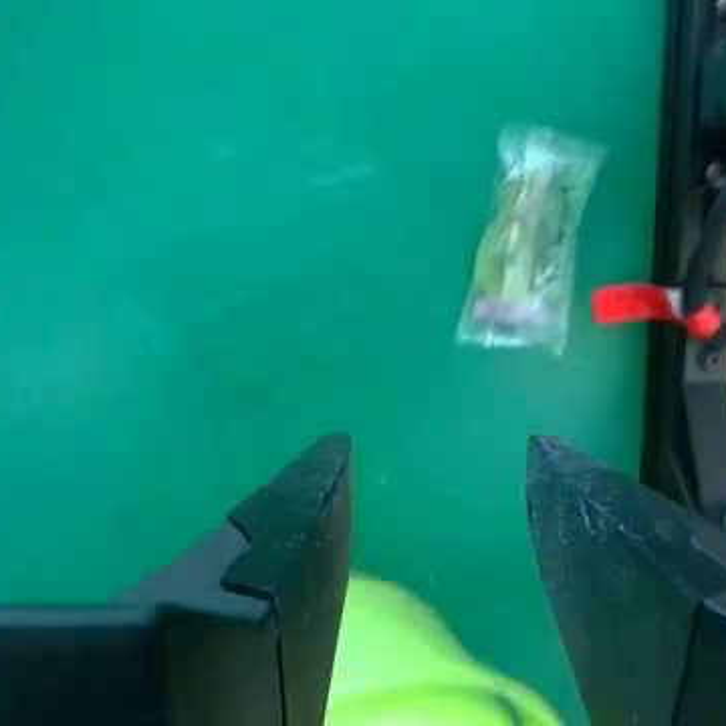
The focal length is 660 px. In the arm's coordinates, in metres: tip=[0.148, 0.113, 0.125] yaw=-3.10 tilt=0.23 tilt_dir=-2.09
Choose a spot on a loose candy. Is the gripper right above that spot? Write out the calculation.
Loose candy: pixel (521, 267)
Where the gripper would land: (379, 349)
Error right in the picture ≈ 0.052 m
Error up in the picture ≈ 0.030 m
Picture right, in the arm's axes = (cos(yaw), sin(yaw)) = (cos(-3.10), sin(-3.10)) = (-0.999, -0.042)
Picture up, in the arm's axes = (-sin(yaw), cos(yaw)) = (0.042, -0.999)
Move = error right * picture right + error up * picture up = 0.052 * (-0.999, -0.042) + 0.030 * (0.042, -0.999) = (-0.051, -0.032) m
Target = tip + move = (0.148, 0.113) + (-0.051, -0.032) = (0.097, 0.081) m
Distance to move = sqrt((-0.051)^2 + (-0.032)^2) = 0.060 m
Lined up (within 0.02 m)? 0.060 >= 0.02, so no
